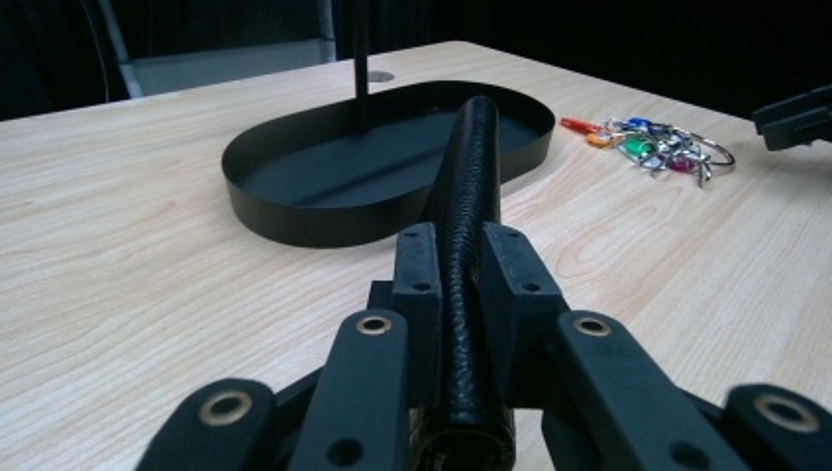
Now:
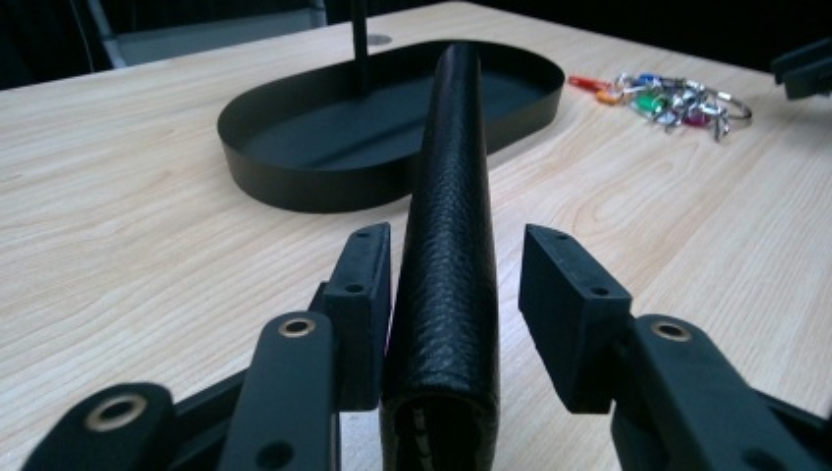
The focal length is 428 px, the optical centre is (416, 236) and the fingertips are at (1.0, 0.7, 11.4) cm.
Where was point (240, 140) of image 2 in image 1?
[241, 174]
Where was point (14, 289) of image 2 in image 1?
[19, 314]
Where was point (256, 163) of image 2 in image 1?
[254, 197]
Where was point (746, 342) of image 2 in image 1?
[714, 387]
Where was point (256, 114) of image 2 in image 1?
[258, 149]
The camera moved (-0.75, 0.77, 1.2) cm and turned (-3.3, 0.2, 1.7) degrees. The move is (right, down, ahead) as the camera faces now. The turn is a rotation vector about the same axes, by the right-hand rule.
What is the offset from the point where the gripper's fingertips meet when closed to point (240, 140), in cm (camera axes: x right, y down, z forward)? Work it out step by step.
Same point in image 1: (241, 174)
Lens distortion: small, but the shift is too small to rely on once the turn is undone
Estimated depth ~ 30.6 cm
Right of the camera = (x - centre x) * depth / focal length = (240 - 416) * 30.6 / 428 = -12.6 cm
Down from the camera = (y - centre y) * depth / focal length = (140 - 236) * 30.6 / 428 = -6.9 cm
From the fingertips = (right, down, depth) - fingertips = (-12.6, -6.9, 30.6) - (1.0, 0.7, 11.4) = (-13.6, -7.6, 19.2) cm
Between the fingers? no
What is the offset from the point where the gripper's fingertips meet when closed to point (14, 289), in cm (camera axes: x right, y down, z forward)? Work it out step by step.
Same point in image 1: (19, 314)
Lens distortion: small
Corrected for the turn = (19, 314) rotated by (3.3, -0.2, -1.7) degrees = (22, 301)
Shift in y = 301 - 289 = 12 px
Pixels from centre = 301 - 236 = 65 px
Depth = (focal length * move down - pixels from centre * move ahead) / shift = (428 * 0.77 - 65 * 1.2) / 12 = (329.56 - 78) / 12 = 251.56 / 12 = 21.0 cm
Right of the camera ~ -19.9 cm
Down from the camera ~ 2.7 cm
From the fingertips = (right, down, depth) - fingertips = (-19.9, 2.7, 21.0) - (1.0, 0.7, 11.4) = (-20.9, 2.0, 9.6) cm
Between the fingers? no
